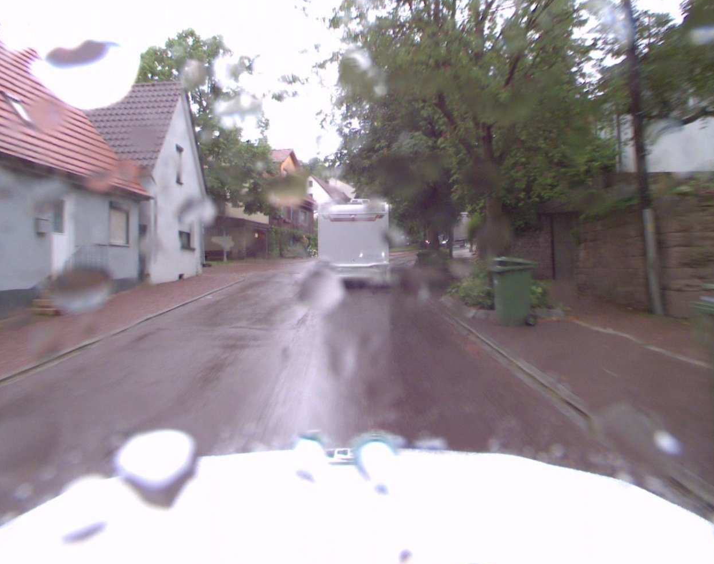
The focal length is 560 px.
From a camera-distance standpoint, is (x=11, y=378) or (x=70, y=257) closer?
(x=11, y=378)

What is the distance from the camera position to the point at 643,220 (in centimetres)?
1009

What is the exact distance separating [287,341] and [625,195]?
797 cm

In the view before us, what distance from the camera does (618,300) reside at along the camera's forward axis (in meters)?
12.1

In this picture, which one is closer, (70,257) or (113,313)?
(113,313)

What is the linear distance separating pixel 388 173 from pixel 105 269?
13.4 metres

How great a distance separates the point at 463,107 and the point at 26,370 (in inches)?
373

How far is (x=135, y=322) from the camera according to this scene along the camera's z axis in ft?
34.6

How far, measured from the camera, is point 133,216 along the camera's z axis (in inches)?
638

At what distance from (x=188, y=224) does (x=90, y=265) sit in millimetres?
9620

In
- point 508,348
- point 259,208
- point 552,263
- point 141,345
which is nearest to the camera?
point 508,348

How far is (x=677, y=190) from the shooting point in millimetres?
9714

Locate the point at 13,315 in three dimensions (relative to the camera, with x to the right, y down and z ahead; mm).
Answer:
(-6596, 619, 10583)

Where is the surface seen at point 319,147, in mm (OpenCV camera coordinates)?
(-1479, -5175, 21130)

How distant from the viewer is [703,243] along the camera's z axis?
384 inches

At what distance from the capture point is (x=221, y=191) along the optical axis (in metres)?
34.6

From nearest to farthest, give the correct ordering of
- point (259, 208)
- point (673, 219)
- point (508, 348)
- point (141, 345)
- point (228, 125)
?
point (508, 348)
point (141, 345)
point (673, 219)
point (228, 125)
point (259, 208)

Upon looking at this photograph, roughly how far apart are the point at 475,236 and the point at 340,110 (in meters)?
28.3

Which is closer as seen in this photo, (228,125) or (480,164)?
(480,164)

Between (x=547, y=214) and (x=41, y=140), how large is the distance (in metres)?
16.7

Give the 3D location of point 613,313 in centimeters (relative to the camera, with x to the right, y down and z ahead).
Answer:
(459, 53, 1027)

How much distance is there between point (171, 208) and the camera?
19.1 meters

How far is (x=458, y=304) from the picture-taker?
461 inches
